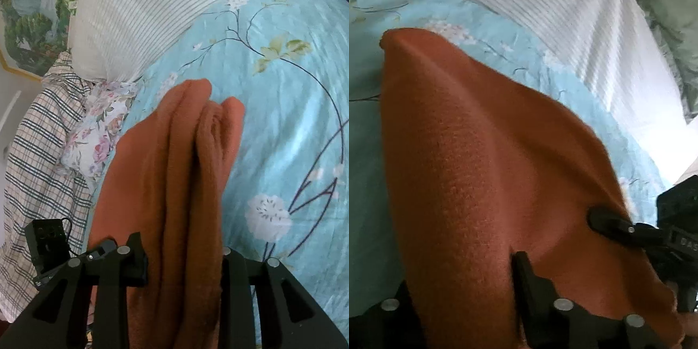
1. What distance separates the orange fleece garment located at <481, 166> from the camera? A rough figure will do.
11 cm, roughly.
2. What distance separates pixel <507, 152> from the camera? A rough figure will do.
18 cm, roughly.
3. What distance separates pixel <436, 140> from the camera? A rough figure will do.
10 cm, roughly.
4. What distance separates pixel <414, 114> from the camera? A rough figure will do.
11 cm, roughly.
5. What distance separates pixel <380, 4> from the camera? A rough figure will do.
21 cm, roughly.
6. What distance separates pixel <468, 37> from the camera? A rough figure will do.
30 cm, roughly.
